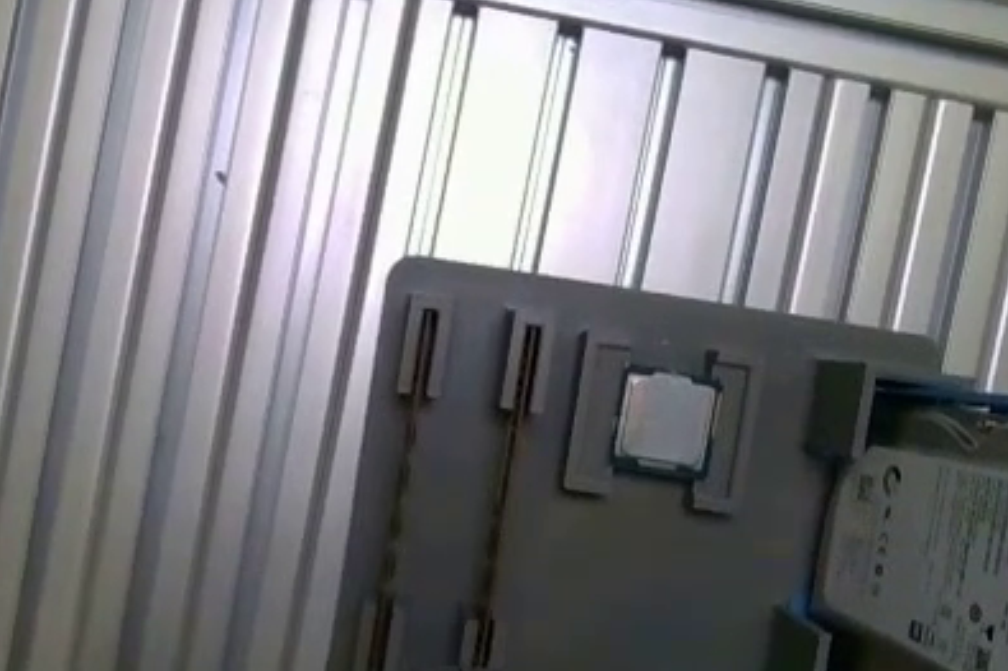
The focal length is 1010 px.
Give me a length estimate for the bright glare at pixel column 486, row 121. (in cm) 9.2 centimeters
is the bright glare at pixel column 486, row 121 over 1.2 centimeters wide Yes
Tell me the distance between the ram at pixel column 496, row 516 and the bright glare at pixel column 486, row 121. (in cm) 14.5 centimeters
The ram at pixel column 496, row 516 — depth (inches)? 14.3 inches
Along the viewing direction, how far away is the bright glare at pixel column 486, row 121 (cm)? 37.2 centimeters
